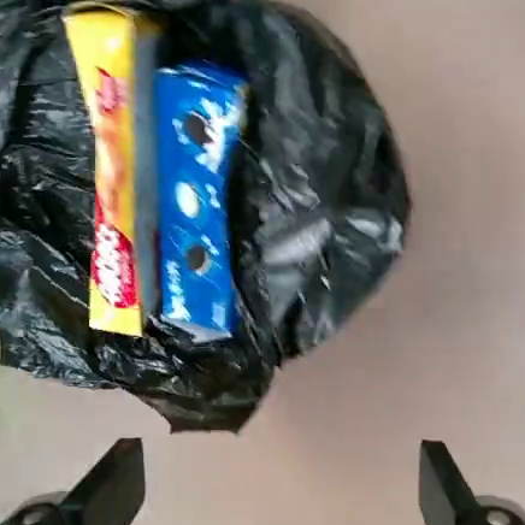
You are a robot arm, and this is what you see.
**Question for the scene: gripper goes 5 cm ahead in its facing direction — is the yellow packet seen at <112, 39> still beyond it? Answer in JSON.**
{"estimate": true}

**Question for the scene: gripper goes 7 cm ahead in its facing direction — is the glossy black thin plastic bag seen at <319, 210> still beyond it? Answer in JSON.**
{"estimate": true}

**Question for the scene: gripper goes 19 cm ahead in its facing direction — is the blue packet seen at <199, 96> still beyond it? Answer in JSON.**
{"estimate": false}

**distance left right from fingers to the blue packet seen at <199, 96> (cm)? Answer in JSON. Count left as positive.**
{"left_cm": 6}

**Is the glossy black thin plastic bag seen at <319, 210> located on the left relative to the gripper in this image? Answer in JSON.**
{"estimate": false}

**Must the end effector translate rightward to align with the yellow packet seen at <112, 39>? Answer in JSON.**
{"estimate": false}

